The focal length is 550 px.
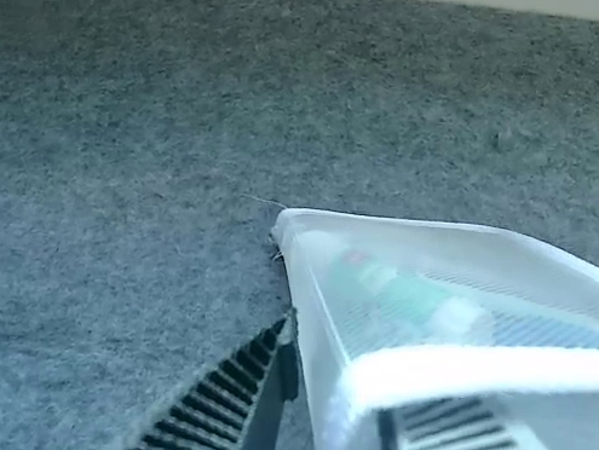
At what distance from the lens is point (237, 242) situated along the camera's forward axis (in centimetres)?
29.0

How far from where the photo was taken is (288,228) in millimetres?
269

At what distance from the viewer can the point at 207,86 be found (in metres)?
0.335

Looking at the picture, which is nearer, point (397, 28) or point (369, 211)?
point (369, 211)

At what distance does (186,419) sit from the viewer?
0.096 meters

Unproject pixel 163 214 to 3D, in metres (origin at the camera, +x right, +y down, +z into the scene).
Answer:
(-0.075, -0.006, 0.306)

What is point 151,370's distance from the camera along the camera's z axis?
0.863 feet

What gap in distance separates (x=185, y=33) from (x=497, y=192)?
22.0 centimetres

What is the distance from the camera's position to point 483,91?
0.338 metres

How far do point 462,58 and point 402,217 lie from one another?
13.5 centimetres

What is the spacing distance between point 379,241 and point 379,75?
128 mm

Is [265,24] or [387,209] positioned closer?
[387,209]

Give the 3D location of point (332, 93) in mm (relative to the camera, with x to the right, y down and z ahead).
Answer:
(20, -79, 332)

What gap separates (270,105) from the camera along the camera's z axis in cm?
32.5

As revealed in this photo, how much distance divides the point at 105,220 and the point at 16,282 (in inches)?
2.13

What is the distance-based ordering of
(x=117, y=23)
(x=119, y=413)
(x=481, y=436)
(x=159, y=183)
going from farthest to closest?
(x=117, y=23) > (x=159, y=183) > (x=119, y=413) > (x=481, y=436)

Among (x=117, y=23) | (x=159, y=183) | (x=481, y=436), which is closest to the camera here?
(x=481, y=436)

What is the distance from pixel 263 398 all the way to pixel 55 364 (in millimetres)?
197

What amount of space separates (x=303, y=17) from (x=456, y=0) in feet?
0.353

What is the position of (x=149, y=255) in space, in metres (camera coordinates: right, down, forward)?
(-0.080, 0.017, 0.298)

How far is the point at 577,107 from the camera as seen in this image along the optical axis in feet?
1.095

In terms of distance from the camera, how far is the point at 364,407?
92 mm

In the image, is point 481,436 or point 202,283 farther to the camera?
point 202,283
